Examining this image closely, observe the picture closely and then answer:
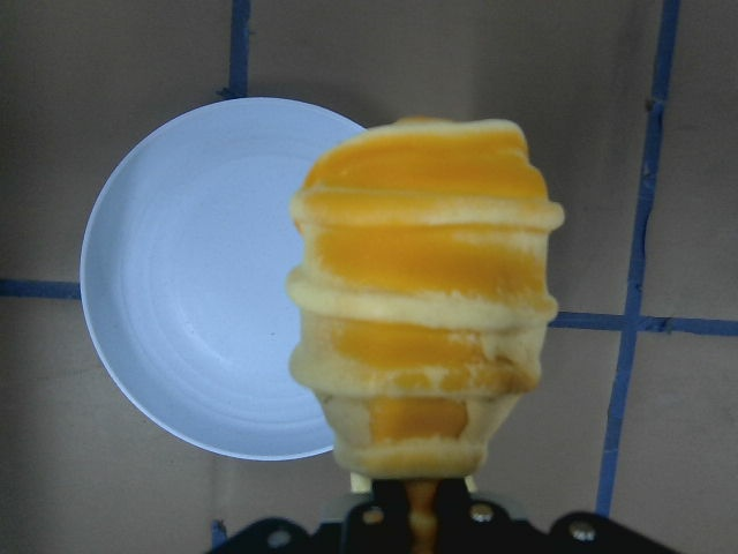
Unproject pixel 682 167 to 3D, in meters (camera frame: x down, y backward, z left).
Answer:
(-0.063, -0.320, -0.184)

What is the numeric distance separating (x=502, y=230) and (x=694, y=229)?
0.26m

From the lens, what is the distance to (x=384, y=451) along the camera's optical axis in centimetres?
12.4

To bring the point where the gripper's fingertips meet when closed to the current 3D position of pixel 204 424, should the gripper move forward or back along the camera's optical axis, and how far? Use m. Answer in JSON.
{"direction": "forward", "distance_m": 0.150}

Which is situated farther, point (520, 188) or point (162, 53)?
point (162, 53)

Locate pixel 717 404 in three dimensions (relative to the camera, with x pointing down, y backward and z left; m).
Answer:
(0.085, -0.344, -0.222)

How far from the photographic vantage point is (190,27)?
0.29 metres

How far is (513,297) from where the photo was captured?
12.6cm

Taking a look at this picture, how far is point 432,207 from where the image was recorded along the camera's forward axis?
0.407 ft

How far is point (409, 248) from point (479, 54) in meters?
0.22

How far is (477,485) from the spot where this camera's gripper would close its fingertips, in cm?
20.6

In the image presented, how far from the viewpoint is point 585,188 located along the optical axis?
1.045 ft

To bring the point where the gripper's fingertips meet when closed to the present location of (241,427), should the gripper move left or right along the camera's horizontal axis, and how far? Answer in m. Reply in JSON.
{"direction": "left", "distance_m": 0.090}

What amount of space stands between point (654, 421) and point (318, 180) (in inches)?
12.29

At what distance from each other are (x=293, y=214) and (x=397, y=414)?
53mm

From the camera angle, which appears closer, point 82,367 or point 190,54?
point 190,54

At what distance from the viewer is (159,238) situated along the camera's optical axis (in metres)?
0.30

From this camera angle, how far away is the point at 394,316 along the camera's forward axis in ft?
0.40

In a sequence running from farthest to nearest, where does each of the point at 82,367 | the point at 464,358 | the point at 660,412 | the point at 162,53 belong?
the point at 660,412 → the point at 82,367 → the point at 162,53 → the point at 464,358

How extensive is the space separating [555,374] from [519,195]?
235 millimetres

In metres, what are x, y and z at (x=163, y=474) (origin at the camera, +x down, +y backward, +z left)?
(0.125, -0.331, 0.132)

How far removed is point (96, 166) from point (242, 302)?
11.3 cm

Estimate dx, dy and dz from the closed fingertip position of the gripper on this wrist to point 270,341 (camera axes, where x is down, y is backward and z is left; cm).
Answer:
(-2.0, -15.6, 7.3)

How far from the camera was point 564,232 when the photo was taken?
322mm

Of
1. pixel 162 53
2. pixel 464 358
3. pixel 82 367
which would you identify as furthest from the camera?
pixel 82 367

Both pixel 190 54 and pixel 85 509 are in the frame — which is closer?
pixel 190 54

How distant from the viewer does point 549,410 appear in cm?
33.8
